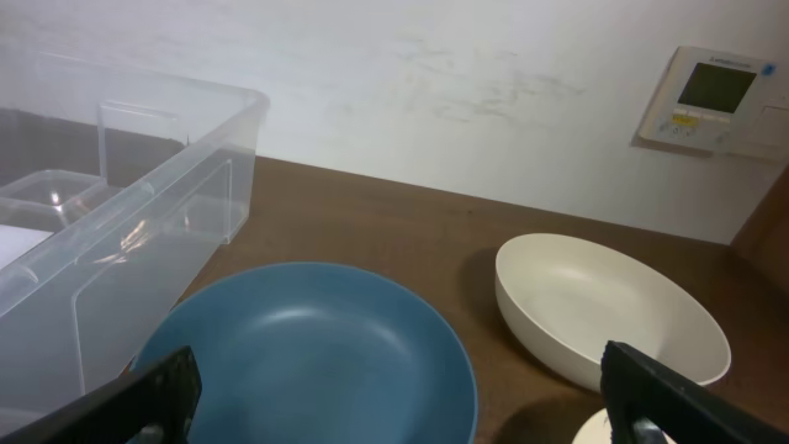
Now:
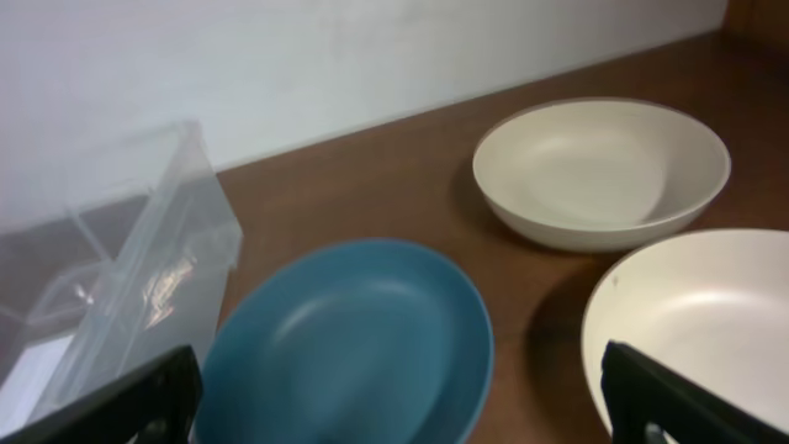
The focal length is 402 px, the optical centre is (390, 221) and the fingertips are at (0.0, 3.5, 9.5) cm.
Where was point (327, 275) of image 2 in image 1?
[322, 290]
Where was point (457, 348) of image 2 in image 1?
[428, 420]
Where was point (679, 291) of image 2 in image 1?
out of view
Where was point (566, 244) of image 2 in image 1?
[561, 366]
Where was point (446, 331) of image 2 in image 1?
[421, 399]
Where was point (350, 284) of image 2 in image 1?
[340, 309]
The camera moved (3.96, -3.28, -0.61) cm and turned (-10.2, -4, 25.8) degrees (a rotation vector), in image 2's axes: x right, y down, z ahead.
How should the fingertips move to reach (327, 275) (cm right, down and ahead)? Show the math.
Same point in image 1: (322, 290)
Lens distortion: small
Without the rotation = (322, 290) rotated by (10.2, 4, -25.8) degrees = (371, 236)
Shift in x = 371 - 327 = 44 px
Pixels from centre = 371 - 390 = -19 px
Depth = (focal length × move right - pixels from centre × move ahead) / shift = (402 × 3.96 - (-19) × (-0.61)) / 44 = (1591.92 - 11.59) / 44 = 1580.33 / 44 = 35.9 cm
Right of the camera = (x - centre x) × depth / focal length = (327 - 390) × 35.9 / 402 = -5.6 cm
Down from the camera = (y - centre y) × depth / focal length = (275 - 221) × 35.9 / 402 = 4.8 cm
Offset = (right, down, depth) - fingertips = (-5.6, 4.8, 35.9) - (0.0, 3.5, 9.5) = (-5.6, 1.3, 26.4) cm
Would the fingertips close on that exact spot? no
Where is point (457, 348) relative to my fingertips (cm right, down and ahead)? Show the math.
Same point in image 1: (428, 420)
Lens distortion: small
Without the rotation = (428, 420) rotated by (10.2, 4, -25.8) degrees = (516, 302)
Shift in x = 516 - 457 = 59 px
Pixels from centre = 516 - 390 = 126 px
Depth = (focal length × move right - pixels from centre × move ahead) / shift = (402 × 3.96 - 126 × (-0.61)) / 59 = (1591.92 - (-76.86)) / 59 = 1668.78 / 59 = 28.3 cm
Right of the camera = (x - centre x) × depth / focal length = (457 - 390) × 28.3 / 402 = 4.7 cm
Down from the camera = (y - centre y) × depth / focal length = (348 - 221) × 28.3 / 402 = 8.9 cm
Offset = (right, down, depth) - fingertips = (4.7, 8.9, 28.3) - (0.0, 3.5, 9.5) = (4.7, 5.4, 18.8) cm
Would the fingertips close on that exact spot? no
